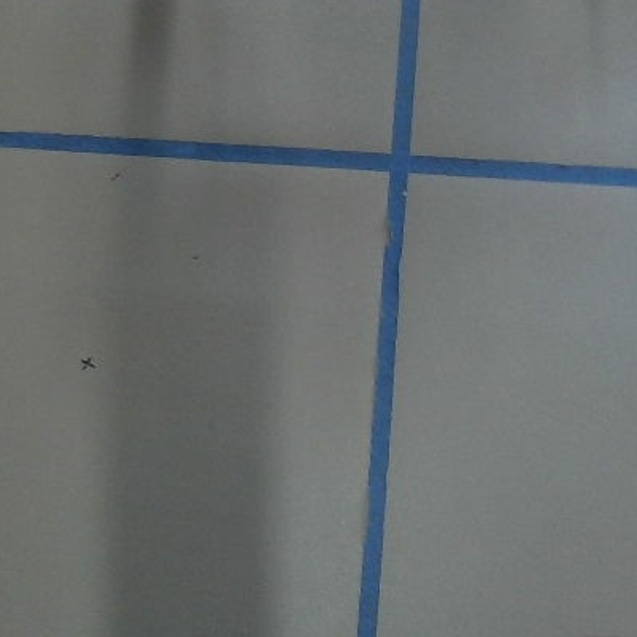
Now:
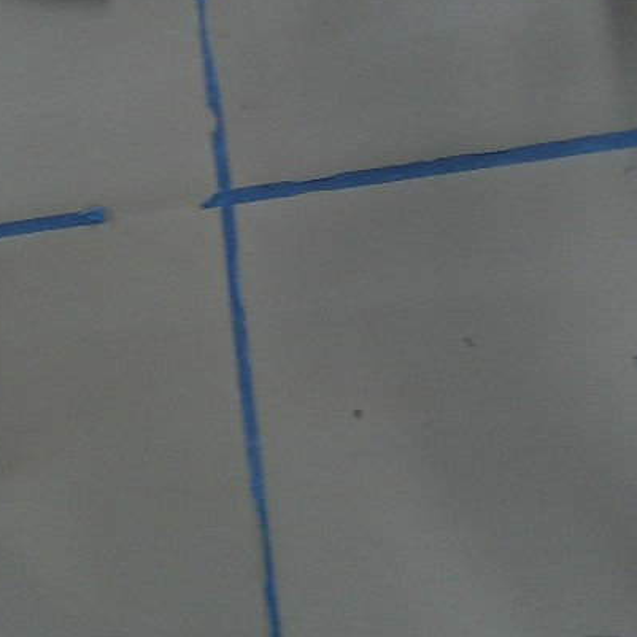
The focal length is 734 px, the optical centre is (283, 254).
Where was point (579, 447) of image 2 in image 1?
[12, 443]
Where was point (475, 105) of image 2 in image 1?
out of view
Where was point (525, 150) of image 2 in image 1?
[28, 135]
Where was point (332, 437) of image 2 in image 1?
out of view
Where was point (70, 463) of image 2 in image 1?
out of view
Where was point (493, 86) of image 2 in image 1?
[13, 65]
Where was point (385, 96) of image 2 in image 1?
out of view
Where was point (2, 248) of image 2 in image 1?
out of view
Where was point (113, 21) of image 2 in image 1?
out of view
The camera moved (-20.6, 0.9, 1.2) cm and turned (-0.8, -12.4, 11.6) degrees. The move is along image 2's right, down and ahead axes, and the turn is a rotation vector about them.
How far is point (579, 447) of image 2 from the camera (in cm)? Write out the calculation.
Same point in image 1: (12, 443)
Lens distortion: small
With the camera's turn undone = (12, 443) rotated by (0.8, 12.4, -11.6) degrees = (221, 456)
Parallax in x = 221 - 579 = -358 px
Pixels from centre = 221 - 283 = -62 px
Depth = (focal length * move right - pixels from centre * move ahead) / parallax = (734 * (-20.6) - (-62) * 1.2) / (-358) = (-15120.4 - (-74.4)) / (-358) = -15046 / (-358) = 42.0 cm
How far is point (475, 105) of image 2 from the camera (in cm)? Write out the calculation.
Same point in image 1: out of view, so can't triangulate
Depth by eye: about 44.0 cm
